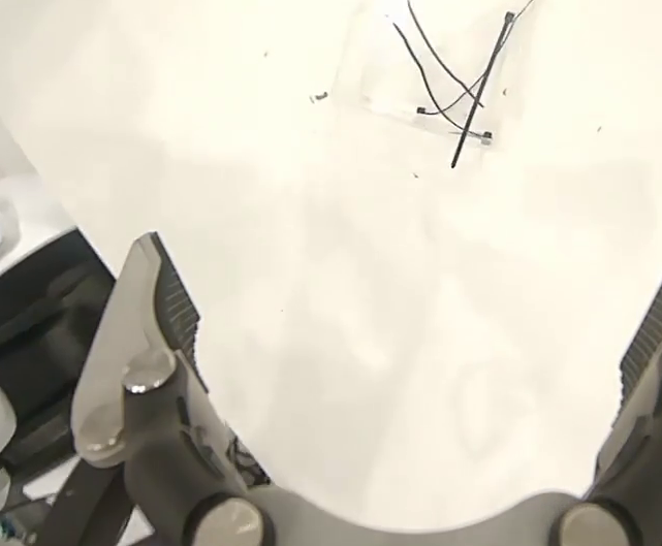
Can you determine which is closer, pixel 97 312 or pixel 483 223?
pixel 483 223

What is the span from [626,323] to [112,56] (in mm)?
368

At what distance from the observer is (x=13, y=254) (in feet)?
2.749

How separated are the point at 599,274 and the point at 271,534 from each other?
0.893 feet

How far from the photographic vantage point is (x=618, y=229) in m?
0.266

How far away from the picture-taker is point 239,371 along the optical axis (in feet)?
1.242

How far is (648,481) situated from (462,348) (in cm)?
25.9

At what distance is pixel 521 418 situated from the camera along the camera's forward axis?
1.059 ft

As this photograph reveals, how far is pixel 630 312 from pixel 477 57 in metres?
0.175

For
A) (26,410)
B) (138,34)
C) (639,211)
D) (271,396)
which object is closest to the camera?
(639,211)

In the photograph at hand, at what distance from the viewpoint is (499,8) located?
0.247 metres

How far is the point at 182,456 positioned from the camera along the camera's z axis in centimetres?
7.8

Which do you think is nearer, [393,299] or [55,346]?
[393,299]

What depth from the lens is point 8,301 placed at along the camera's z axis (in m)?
0.910

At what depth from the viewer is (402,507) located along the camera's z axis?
37.3 cm

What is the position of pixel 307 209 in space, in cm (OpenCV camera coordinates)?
(-1.2, -4.1, 32.1)

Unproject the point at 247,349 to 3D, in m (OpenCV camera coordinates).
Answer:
(-0.055, 0.053, 0.370)

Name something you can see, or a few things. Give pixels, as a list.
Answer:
- small clear tray (376, 85)
